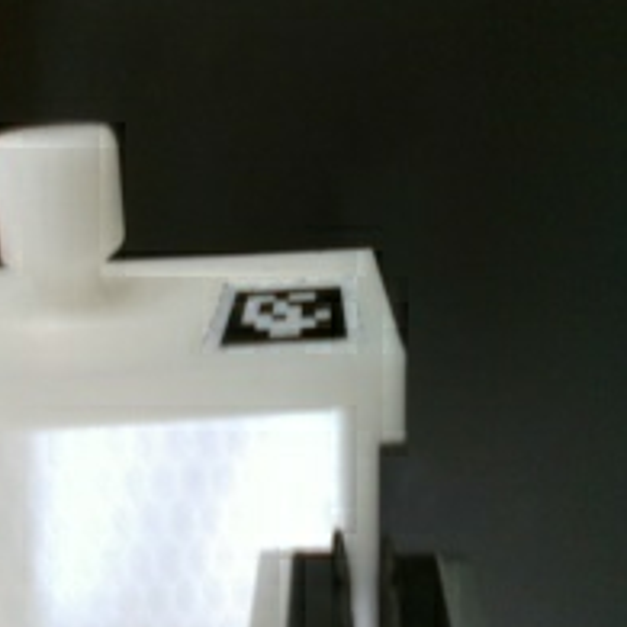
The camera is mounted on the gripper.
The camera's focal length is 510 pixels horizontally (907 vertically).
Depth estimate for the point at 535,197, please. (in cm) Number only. 14.6
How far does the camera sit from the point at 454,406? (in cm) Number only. 15.2
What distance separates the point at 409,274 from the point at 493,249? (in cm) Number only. 2.5
